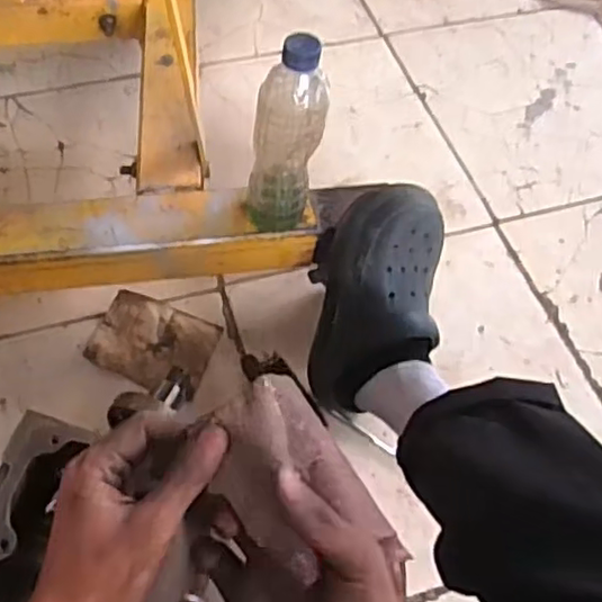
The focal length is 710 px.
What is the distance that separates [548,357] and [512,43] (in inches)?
23.13

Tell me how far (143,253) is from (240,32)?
1.934 feet

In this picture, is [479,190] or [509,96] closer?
[479,190]

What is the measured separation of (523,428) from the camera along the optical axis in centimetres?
59.3

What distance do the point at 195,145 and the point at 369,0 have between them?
60.7cm

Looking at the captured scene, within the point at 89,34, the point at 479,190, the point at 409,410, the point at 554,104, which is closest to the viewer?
the point at 409,410

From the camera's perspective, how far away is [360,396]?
796 millimetres

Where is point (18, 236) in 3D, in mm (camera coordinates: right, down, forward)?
(-294, -66, 710)

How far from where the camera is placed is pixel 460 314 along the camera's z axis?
0.968m

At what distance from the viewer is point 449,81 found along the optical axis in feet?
3.793

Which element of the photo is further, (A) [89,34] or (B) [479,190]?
(B) [479,190]

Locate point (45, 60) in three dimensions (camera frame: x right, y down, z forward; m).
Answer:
(-0.398, -0.376, 1.046)

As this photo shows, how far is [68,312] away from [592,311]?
67.2cm

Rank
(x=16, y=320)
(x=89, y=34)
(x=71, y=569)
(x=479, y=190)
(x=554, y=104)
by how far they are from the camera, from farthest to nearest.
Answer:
1. (x=554, y=104)
2. (x=479, y=190)
3. (x=89, y=34)
4. (x=16, y=320)
5. (x=71, y=569)

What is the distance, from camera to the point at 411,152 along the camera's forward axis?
1066 millimetres

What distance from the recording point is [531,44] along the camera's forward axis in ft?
4.014

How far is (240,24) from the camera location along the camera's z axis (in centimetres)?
116.5

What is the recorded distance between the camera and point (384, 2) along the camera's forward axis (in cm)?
122.1

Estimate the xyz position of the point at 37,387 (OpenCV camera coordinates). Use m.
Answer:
(-0.305, 0.101, 0.805)

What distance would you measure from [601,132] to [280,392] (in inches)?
36.72

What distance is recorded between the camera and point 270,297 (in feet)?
2.981

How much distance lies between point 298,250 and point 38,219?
0.929 feet
